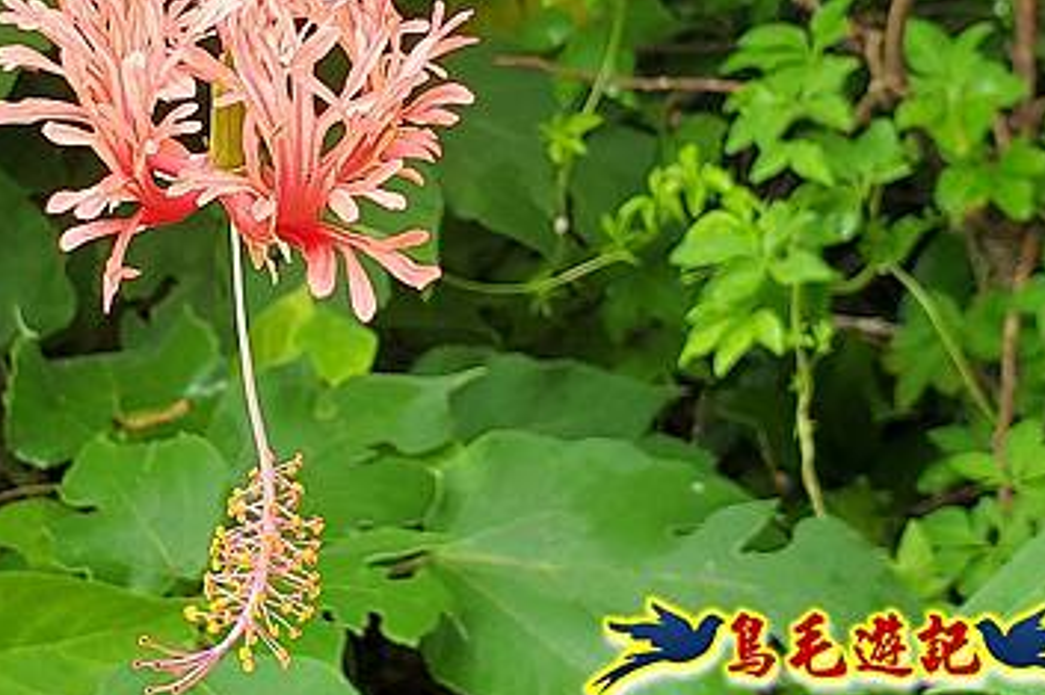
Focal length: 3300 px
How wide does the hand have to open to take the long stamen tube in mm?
About 17 mm.

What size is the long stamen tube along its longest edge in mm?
71 mm, roughly.

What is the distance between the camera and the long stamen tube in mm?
It's about 545 mm away.

